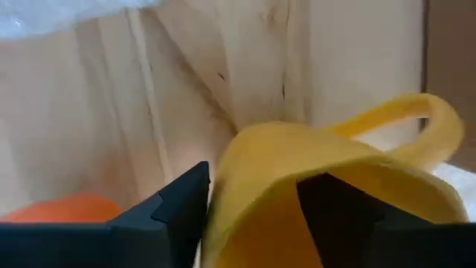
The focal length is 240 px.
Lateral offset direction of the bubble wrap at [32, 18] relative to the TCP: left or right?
Left.
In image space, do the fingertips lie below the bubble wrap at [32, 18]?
Yes.
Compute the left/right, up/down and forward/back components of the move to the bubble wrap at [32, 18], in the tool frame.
11.1 cm to the left, then 6.8 cm up, then 3.4 cm forward.
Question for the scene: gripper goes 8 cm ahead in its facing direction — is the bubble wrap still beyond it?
No.
